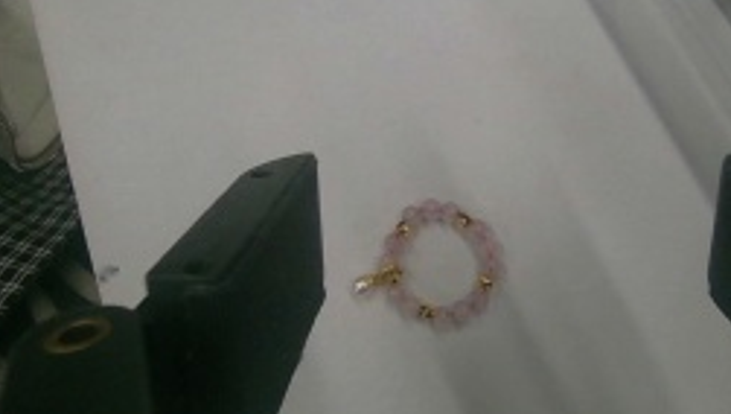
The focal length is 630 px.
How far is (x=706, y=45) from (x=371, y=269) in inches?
3.73

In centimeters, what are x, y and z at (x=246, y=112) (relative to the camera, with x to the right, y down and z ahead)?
(-2.9, -2.4, 16.2)

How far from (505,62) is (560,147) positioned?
0.025 meters

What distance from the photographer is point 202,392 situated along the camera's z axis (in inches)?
2.74

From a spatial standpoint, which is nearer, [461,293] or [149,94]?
[461,293]

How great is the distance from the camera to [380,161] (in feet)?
0.495

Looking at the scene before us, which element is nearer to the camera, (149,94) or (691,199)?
(691,199)

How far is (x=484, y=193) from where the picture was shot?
0.144 meters

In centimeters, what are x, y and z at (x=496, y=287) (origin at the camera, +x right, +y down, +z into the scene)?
(2.9, 1.8, 13.9)

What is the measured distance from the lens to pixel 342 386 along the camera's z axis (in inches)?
5.61

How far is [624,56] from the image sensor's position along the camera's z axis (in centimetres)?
14.2

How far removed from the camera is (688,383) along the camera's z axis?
12.5 cm

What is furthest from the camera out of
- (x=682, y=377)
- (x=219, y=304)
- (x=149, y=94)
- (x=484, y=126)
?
(x=149, y=94)

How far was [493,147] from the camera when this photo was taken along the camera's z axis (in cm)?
14.5

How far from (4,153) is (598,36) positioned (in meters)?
0.200

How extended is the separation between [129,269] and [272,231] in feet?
0.304

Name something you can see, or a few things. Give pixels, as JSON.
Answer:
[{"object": "small pink bead bracelet", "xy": [435, 260]}]

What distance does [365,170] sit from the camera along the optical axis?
0.151 m
